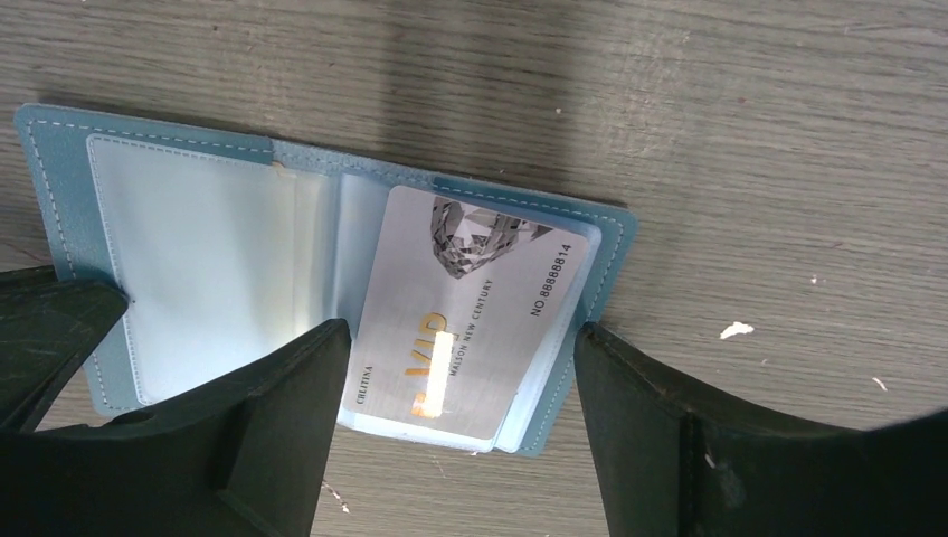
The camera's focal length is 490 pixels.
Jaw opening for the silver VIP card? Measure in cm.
5.5 cm.
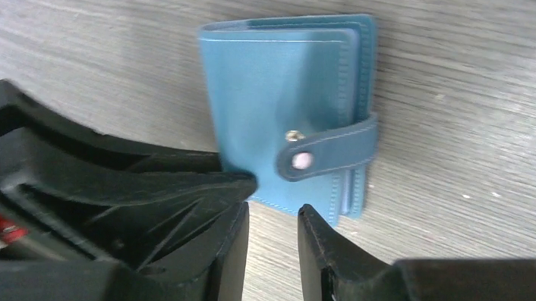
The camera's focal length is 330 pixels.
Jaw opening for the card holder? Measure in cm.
8.2 cm.
